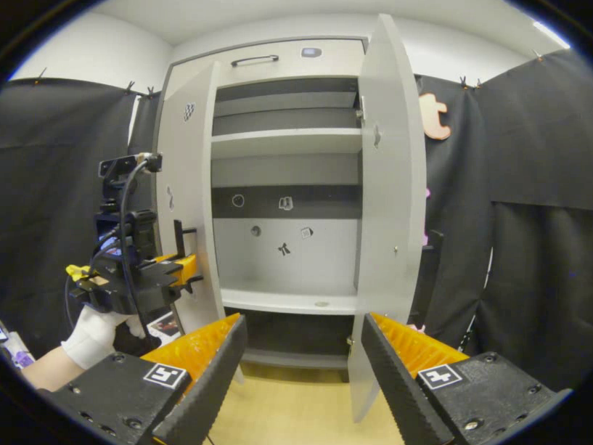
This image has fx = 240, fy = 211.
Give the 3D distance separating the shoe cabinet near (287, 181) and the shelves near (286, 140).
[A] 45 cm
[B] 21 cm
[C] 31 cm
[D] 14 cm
C
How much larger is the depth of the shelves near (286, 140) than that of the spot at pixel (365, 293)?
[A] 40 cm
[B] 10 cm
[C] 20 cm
B
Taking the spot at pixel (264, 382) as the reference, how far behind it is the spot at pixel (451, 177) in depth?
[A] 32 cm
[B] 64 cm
A
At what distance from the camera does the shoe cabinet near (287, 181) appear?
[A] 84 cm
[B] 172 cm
A
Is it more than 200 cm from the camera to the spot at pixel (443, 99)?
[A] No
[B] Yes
A
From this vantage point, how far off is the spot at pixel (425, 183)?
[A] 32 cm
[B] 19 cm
B
